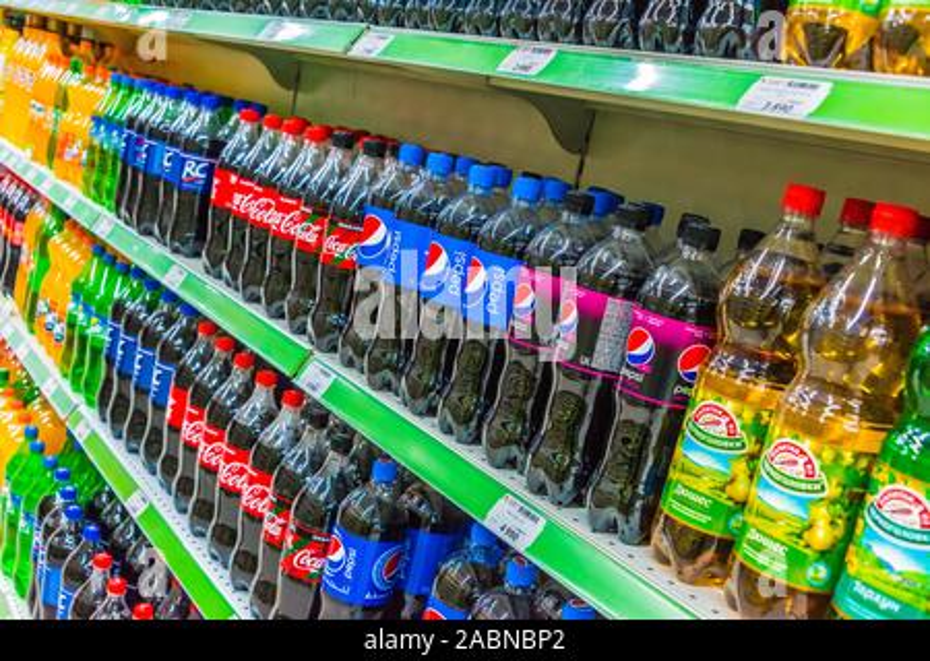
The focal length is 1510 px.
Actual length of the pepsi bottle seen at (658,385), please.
25.1 cm
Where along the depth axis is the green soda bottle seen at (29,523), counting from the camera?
225.0 cm
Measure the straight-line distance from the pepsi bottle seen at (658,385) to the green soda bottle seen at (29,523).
137.2 cm
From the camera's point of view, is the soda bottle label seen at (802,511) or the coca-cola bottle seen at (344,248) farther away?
The coca-cola bottle
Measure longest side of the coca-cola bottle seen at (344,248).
22.6 cm
